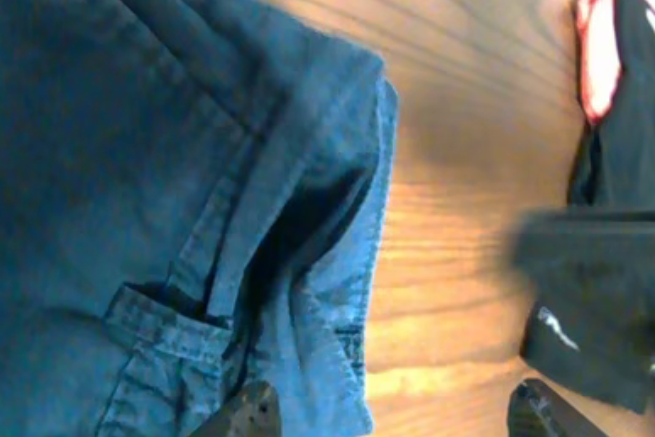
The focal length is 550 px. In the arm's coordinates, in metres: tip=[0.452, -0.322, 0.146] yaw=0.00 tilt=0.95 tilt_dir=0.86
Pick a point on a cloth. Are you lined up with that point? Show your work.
Cloth: at (124, 136)
Going straight down, the gripper lands at: (185, 373)
Offset right in the image ≈ -0.027 m
Offset up in the image ≈ 0.063 m
Image right, in the arm's axes = (cos(yaw), sin(yaw)) = (cos(0.00), sin(0.00)) = (1.000, 0.000)
Image up, in the arm's axes = (-sin(yaw), cos(yaw)) = (0.000, 1.000)
Move = offset right × image right + offset up × image up = -0.027 × (1.000, 0.000) + 0.063 × (0.000, 1.000) = (-0.027, 0.063) m
Target = tip + move = (0.452, -0.322) + (-0.027, 0.063) = (0.425, -0.259) m
Distance to move = √((-0.027)² + 0.063²) = 0.069 m
Lined up (within 0.02 m)? 0.069 ≥ 0.02, so no
